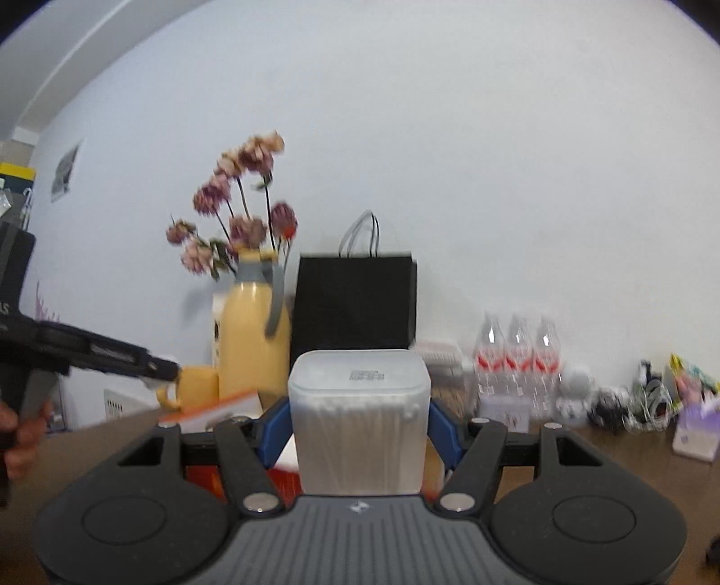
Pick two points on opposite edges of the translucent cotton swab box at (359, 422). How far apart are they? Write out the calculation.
True span: about 4.8 cm
Endpoints: (292, 423), (428, 421)
Span in pixels = sqrt((428 - 292)^2 + (423 - 421)^2) = 136 px
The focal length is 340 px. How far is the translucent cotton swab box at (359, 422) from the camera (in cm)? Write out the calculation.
Depth = focal length * true span / span in pixels = 340 * 4.8 / 136 = 12.0 cm
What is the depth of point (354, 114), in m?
0.761
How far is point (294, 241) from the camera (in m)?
0.785
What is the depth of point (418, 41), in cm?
70.9
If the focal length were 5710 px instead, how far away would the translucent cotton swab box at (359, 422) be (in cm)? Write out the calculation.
Depth = focal length * true span / span in pixels = 5710 * 4.8 / 136 = 201.5 cm
